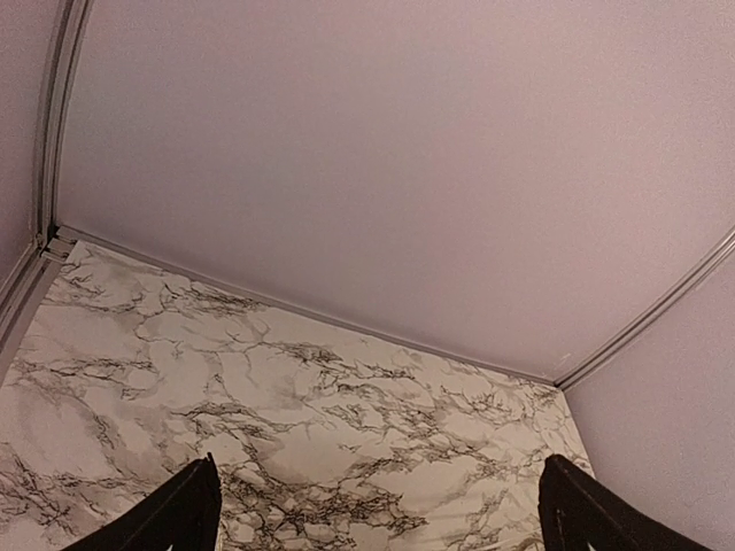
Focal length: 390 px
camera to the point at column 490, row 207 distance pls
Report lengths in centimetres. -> 54.1 cm
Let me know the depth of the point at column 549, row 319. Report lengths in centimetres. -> 75.4 cm
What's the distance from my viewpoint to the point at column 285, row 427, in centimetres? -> 45.6 cm
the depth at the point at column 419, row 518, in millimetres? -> 460 mm
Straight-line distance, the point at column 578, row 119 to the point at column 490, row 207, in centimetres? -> 18.2 cm
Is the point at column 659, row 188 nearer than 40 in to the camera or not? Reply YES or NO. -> YES
